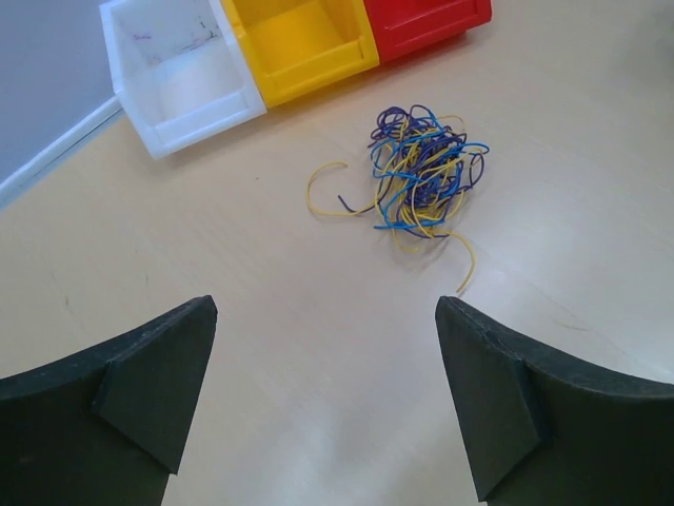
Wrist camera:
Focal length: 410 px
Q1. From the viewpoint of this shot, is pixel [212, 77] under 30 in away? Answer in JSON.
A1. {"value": true}

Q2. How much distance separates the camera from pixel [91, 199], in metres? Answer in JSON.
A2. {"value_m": 0.426}

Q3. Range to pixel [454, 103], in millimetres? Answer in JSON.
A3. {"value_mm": 400}

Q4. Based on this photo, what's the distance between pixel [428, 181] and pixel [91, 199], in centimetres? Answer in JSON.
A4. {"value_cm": 34.3}

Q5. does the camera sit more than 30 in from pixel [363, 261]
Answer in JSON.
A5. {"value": false}

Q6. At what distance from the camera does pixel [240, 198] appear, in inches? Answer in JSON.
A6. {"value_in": 15.6}

